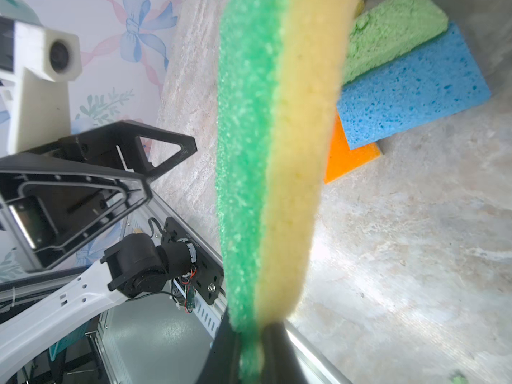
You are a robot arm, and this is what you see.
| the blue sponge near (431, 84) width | 0.069 meters |
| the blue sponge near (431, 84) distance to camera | 0.231 meters |
